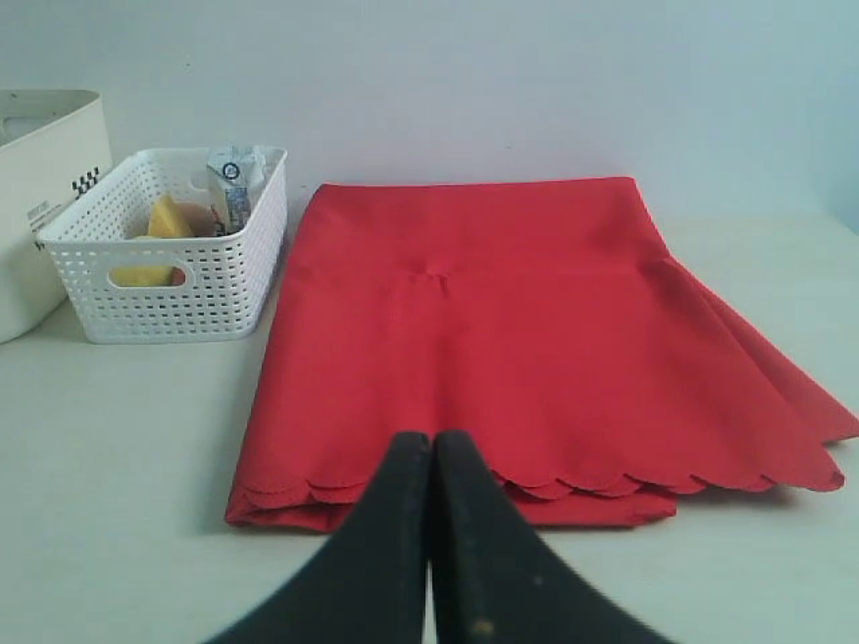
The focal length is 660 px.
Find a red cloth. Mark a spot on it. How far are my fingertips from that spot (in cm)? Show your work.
Where the fingertips would meet: pixel (435, 482), depth ≈ 12.0 cm
Red cloth: pixel (517, 329), depth ≈ 49.9 cm
Ahead = object depth − fingertip depth = 49.9 − 12.0 = 37.9 cm
Right of the fingertips ≈ 6.7 cm
Down from the fingertips ≈ -0.9 cm
Straight-line distance = √(ahead² + right² + down²) = √(37.9² + 6.7² + (-0.9)²) = 38.5 cm
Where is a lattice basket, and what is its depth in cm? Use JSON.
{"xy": [176, 302], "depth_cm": 48.6}
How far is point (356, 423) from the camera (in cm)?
40.6
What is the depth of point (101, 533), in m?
0.342
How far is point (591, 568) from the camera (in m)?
0.324
